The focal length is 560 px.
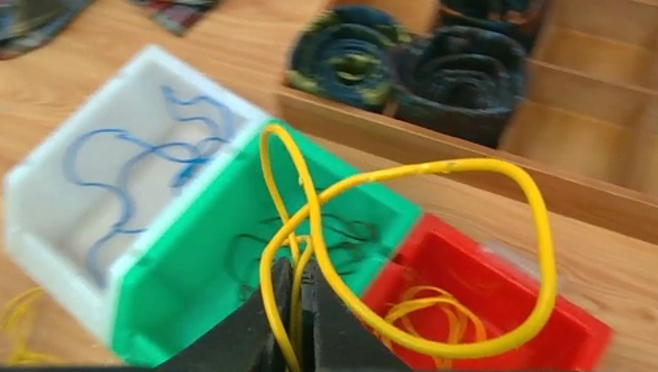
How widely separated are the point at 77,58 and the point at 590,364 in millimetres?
492

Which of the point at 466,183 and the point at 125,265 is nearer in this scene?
the point at 125,265

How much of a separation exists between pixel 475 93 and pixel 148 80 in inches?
9.51

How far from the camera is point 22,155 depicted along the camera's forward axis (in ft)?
1.578

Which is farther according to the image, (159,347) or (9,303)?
(9,303)

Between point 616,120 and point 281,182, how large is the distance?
25.9 centimetres

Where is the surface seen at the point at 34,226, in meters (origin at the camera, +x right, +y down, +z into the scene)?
(-0.213, 0.029, 0.403)

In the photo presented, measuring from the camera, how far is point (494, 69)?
0.406 m

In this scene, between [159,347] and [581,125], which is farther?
[581,125]

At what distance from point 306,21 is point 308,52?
0.101 meters

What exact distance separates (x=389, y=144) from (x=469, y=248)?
0.415ft

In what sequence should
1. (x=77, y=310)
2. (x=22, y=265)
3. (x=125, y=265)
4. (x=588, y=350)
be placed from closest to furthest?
(x=588, y=350)
(x=125, y=265)
(x=77, y=310)
(x=22, y=265)

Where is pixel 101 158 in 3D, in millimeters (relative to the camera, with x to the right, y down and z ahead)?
(-173, -21, 425)

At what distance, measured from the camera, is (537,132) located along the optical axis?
1.429 feet

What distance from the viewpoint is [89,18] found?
55.0cm

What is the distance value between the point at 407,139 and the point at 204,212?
15.3 centimetres

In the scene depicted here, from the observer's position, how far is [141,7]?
54.4 cm

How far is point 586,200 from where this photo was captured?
37.7 centimetres

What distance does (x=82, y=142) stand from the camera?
402mm

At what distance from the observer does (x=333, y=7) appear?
46.2 centimetres

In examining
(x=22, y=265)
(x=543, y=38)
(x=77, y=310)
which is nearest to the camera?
(x=77, y=310)

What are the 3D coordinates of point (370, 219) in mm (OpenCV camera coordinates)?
(27, 22, 363)

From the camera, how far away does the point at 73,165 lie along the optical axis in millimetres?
404
